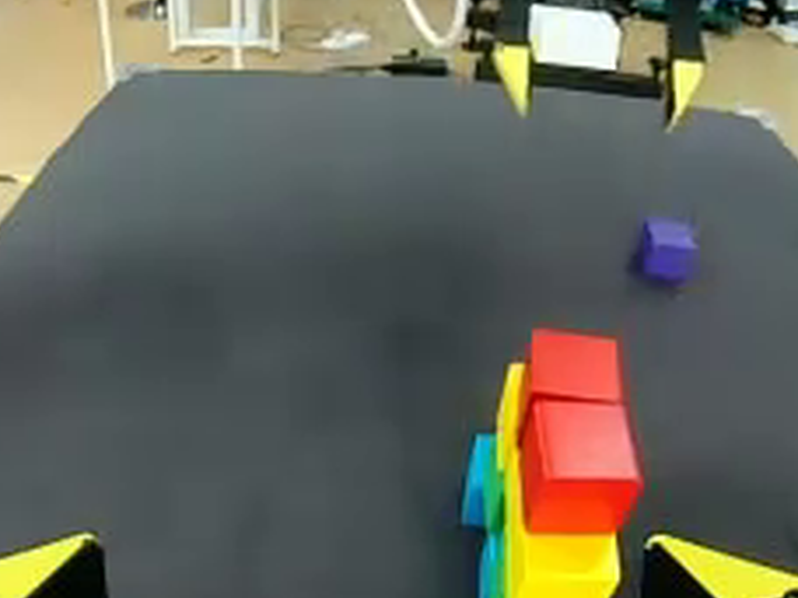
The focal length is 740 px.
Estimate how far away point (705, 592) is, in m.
0.082
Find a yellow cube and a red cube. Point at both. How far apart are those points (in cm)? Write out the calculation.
Yellow cube: pixel (561, 578), depth: about 20.8 cm
Red cube: pixel (575, 452), depth: about 20.7 cm
Offset in the image plane: about 4.0 cm
Depth offset = 20.8 - 20.7 = 0.1 cm
Total distance = sqrt(offset in the image plane^2 + depth offset^2) = sqrt(4.0^2 + 0.1^2) = 4.0 cm
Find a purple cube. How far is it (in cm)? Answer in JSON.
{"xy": [670, 243], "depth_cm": 46.7}
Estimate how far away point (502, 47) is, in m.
0.422
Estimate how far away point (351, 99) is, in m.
0.670
